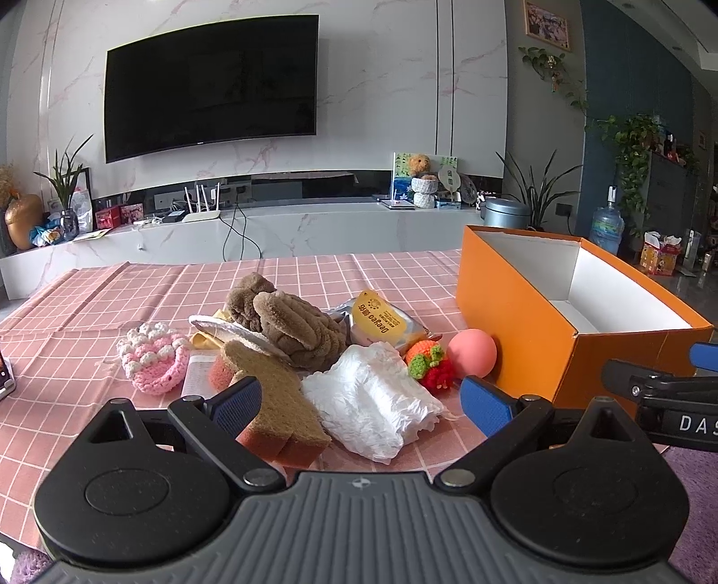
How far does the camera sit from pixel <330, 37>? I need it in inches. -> 55.0 inches
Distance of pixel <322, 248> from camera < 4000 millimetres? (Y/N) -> Y
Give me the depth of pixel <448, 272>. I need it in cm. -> 60.8 centimetres
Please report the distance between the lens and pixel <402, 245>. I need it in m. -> 1.732 metres
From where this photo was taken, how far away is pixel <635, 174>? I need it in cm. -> 180.3 centimetres
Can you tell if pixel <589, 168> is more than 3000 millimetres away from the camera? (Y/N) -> N
